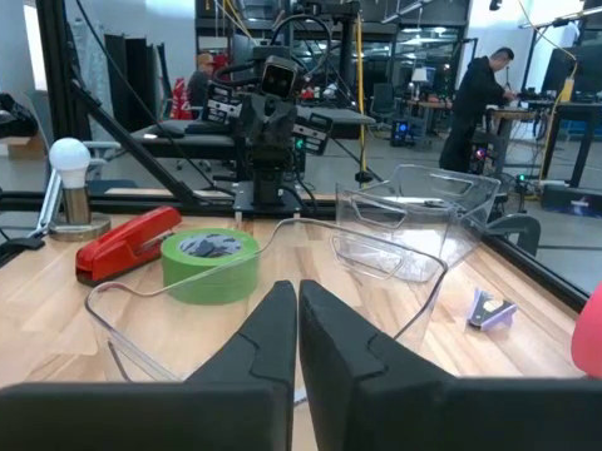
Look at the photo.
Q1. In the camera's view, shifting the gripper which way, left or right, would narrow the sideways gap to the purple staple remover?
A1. right

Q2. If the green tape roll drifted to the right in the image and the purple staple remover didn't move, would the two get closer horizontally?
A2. yes

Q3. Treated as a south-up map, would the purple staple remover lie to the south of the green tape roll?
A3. no

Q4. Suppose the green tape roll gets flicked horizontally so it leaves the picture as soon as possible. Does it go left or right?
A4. left

